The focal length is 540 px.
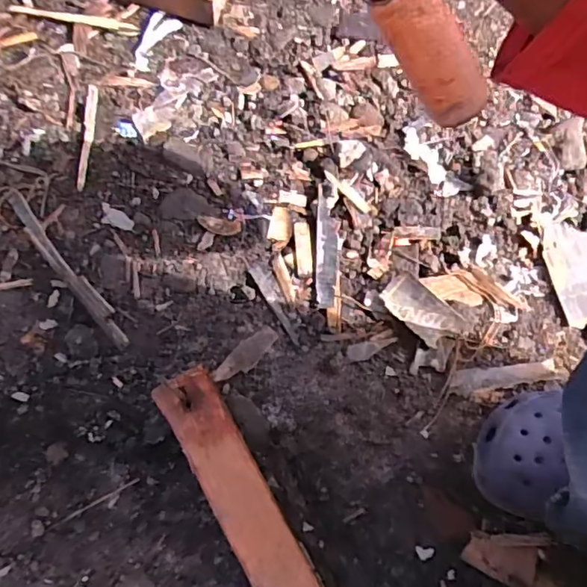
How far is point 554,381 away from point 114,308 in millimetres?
416

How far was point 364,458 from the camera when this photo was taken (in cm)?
47.0

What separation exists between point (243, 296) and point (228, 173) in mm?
130

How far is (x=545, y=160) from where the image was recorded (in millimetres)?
609

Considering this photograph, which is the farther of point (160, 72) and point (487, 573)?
point (160, 72)

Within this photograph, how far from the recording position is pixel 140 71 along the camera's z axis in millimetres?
578

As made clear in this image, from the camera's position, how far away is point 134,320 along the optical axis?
0.477 m

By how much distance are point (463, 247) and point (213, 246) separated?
25.7 cm

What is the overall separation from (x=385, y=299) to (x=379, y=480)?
6.47 inches

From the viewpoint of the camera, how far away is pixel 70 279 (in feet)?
1.549

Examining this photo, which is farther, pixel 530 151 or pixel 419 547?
pixel 530 151

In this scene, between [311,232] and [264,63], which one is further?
[264,63]

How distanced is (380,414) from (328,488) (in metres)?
0.082

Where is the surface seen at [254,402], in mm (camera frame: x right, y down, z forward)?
(-34, 94, 470)

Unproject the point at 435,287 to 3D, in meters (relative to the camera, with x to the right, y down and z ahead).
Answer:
(0.141, -0.006, 0.538)

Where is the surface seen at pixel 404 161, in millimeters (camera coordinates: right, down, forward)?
(120, -142, 585)

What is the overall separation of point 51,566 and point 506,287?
1.541 ft

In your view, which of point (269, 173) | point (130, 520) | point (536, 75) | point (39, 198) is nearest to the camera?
point (536, 75)

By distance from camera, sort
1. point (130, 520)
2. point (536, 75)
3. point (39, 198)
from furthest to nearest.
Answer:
point (39, 198), point (130, 520), point (536, 75)

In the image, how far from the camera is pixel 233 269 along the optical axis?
0.518 metres

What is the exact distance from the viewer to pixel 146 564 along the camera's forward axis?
1.300 ft

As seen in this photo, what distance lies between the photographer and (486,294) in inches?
21.55

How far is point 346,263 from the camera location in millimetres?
543
